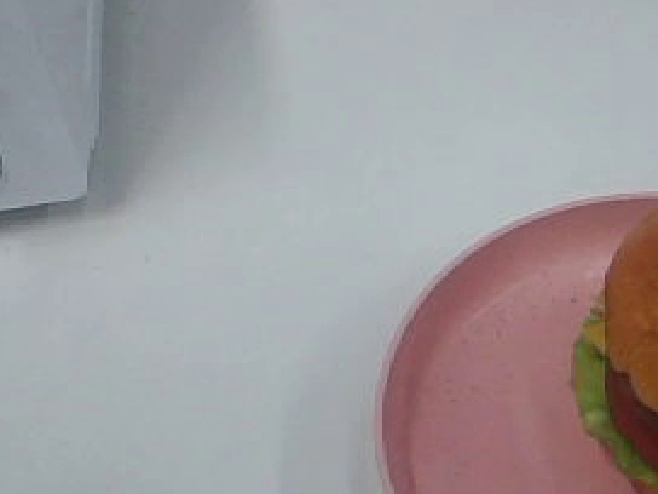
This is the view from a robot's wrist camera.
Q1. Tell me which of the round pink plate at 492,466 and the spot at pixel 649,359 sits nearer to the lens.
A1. the spot at pixel 649,359

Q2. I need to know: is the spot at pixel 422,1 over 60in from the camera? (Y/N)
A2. N

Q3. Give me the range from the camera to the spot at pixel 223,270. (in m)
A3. 0.504m

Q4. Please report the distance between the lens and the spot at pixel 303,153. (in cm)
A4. 55.0cm

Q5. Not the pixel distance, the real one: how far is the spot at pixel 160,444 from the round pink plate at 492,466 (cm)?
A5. 12.1cm

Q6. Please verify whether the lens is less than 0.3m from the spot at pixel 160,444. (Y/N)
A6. N

